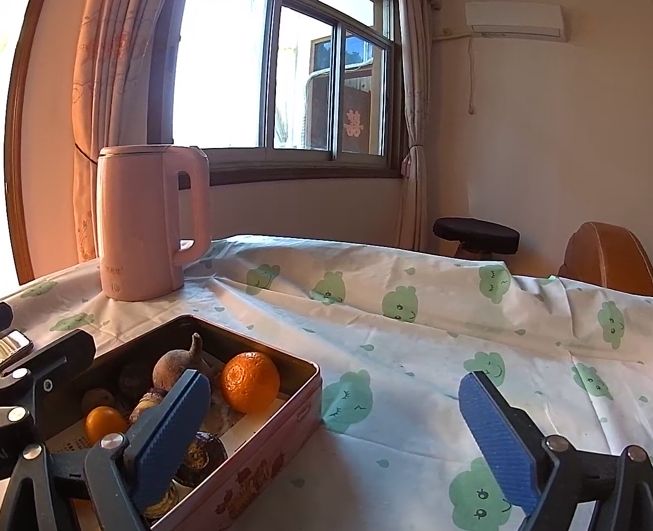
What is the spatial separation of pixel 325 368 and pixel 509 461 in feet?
0.721

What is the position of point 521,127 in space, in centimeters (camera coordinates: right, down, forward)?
(141.2, -102.7, 189.5)

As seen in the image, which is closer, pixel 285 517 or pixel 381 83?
pixel 285 517

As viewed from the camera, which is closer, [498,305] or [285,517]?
[285,517]

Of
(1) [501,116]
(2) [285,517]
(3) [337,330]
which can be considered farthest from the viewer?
(1) [501,116]

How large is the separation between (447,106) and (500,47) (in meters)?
0.697

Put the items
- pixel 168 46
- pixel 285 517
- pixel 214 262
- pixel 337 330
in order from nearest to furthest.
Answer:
pixel 285 517, pixel 337 330, pixel 214 262, pixel 168 46

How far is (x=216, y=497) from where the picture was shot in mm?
120

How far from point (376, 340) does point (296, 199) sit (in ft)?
4.383

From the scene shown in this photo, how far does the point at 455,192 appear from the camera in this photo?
236.7 centimetres

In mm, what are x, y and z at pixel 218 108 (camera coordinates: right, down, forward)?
(-474, -696, 1249)

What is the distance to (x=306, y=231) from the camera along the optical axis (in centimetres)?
168.7

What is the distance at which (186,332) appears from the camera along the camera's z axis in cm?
27.3

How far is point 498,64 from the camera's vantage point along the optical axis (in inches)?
72.87

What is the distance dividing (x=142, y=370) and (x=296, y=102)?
1674 millimetres

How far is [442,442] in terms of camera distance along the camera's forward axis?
0.191 meters

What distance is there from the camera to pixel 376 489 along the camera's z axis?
15.9 centimetres

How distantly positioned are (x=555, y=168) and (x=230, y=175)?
2117 millimetres

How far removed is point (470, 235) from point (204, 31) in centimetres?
182.0

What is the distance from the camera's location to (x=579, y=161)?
167.0 cm

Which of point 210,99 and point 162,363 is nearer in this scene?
point 162,363

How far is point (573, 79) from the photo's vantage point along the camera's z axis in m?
1.508

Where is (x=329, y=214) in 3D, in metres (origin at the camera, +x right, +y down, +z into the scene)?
(0.016, -0.287, 1.796)
